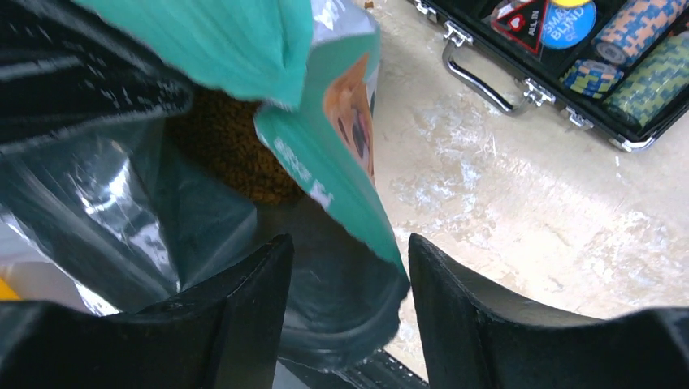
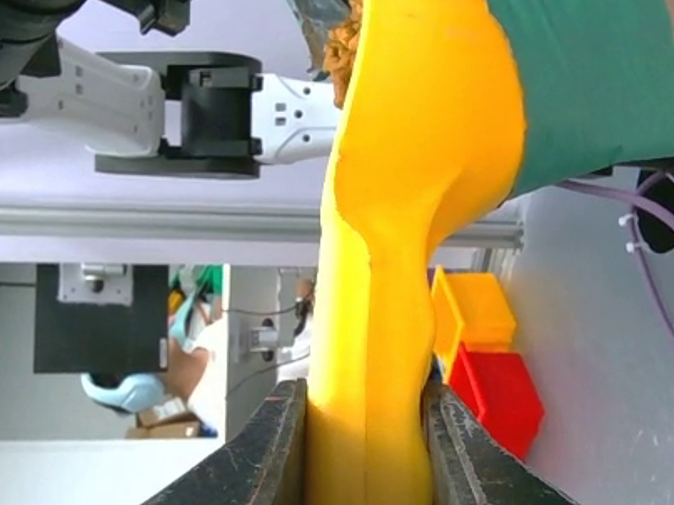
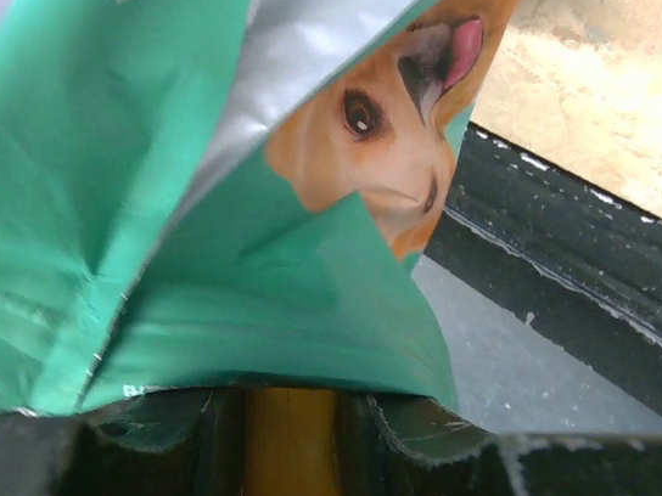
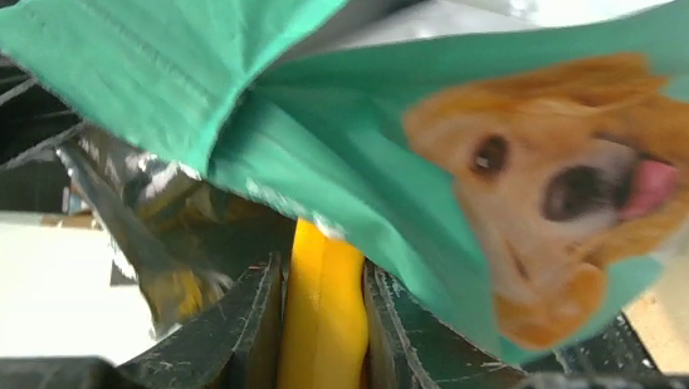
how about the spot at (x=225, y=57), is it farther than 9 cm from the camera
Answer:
Yep.
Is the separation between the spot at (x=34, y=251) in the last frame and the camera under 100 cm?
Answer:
Nope.
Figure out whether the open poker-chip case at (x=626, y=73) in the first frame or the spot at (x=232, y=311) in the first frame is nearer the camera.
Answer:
The spot at (x=232, y=311) in the first frame is in front.
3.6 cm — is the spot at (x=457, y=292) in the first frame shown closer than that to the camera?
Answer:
Nope.
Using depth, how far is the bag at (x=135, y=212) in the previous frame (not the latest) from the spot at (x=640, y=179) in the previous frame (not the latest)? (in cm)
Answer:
I get 29 cm.
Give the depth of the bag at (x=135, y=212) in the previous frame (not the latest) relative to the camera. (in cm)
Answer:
The bag at (x=135, y=212) in the previous frame (not the latest) sits about 8 cm away.
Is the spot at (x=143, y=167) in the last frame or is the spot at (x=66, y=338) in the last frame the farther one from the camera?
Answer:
It would be the spot at (x=66, y=338) in the last frame.
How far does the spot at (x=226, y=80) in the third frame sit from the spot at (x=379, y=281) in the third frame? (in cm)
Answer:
Straight line: 5 cm.
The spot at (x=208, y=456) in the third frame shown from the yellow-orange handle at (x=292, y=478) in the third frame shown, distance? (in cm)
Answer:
Around 3 cm.
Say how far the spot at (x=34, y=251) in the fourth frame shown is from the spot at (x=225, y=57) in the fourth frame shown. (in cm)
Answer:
I'd say 316 cm.
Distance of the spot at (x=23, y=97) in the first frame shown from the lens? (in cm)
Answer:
Close to 9 cm.
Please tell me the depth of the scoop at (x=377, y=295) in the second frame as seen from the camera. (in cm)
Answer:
The depth is 13 cm.
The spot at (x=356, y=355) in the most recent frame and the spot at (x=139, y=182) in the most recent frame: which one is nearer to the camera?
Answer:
That would be the spot at (x=356, y=355) in the most recent frame.
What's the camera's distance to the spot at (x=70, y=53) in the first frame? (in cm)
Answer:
Looks like 9 cm.
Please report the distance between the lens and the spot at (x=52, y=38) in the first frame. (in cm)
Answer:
Depth: 8 cm.
